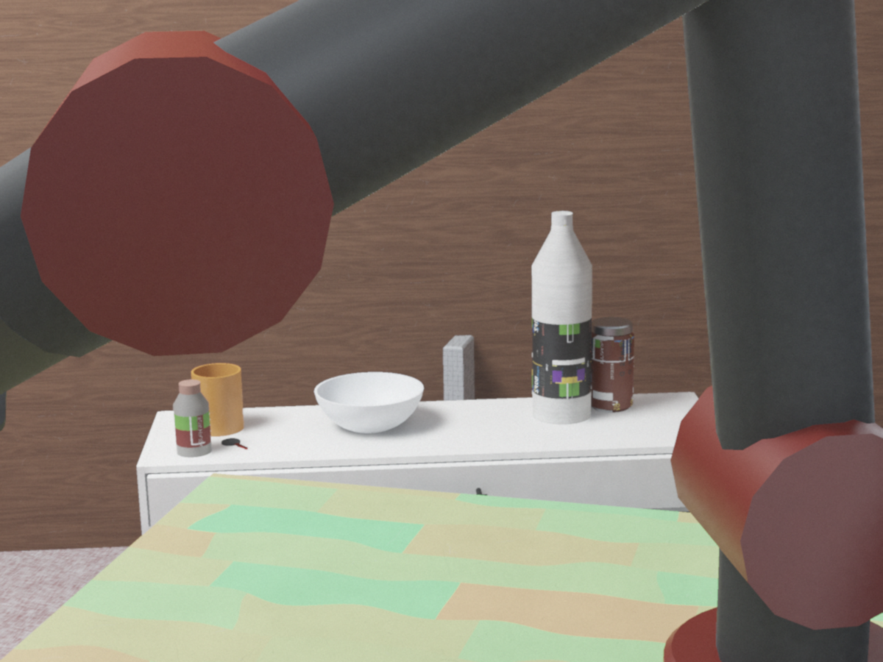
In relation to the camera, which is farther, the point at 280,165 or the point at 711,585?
the point at 711,585

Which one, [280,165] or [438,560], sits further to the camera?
[438,560]

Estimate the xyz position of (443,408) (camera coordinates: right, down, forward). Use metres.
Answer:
(0.003, 0.120, 2.319)

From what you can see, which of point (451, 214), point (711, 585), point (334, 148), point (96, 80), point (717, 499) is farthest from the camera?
point (451, 214)

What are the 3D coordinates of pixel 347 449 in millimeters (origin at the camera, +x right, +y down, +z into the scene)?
(-134, 170, 2151)

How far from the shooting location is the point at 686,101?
280.2 cm

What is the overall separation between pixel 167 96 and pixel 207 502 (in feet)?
2.085

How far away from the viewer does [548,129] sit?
280.1 centimetres

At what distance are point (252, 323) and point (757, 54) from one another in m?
0.276

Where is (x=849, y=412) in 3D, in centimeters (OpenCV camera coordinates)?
(18.9, 3.8, 69.6)

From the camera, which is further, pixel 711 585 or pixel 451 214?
pixel 451 214

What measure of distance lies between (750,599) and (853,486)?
8.3 cm

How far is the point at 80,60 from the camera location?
2719 millimetres

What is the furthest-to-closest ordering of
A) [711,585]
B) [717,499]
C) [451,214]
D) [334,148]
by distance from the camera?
[451,214], [711,585], [717,499], [334,148]

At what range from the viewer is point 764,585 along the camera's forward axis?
69.2 centimetres

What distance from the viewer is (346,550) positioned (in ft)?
3.226

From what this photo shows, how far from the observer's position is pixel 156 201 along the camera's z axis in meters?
0.476

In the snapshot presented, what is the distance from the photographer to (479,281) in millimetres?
2873

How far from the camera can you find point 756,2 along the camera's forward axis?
0.639 meters

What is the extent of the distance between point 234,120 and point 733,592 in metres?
0.391

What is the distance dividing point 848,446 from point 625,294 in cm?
222.6

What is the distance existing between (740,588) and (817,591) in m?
0.046

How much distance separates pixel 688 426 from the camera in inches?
30.27
